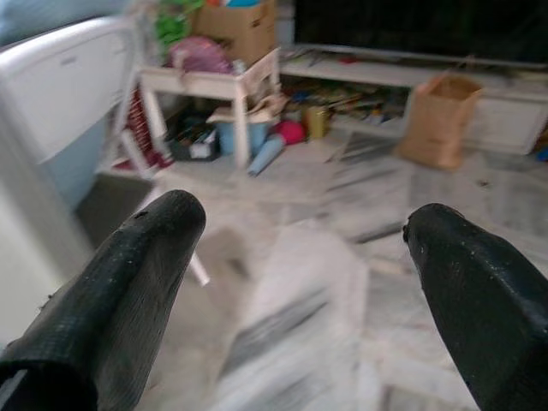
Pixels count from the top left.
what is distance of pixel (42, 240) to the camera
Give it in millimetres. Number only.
341

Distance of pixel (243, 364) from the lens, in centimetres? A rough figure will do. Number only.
85

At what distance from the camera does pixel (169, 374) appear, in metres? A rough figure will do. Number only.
0.84

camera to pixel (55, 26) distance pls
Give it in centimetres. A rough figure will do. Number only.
44

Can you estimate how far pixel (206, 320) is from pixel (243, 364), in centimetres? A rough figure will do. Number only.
16

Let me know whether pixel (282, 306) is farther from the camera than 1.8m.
no

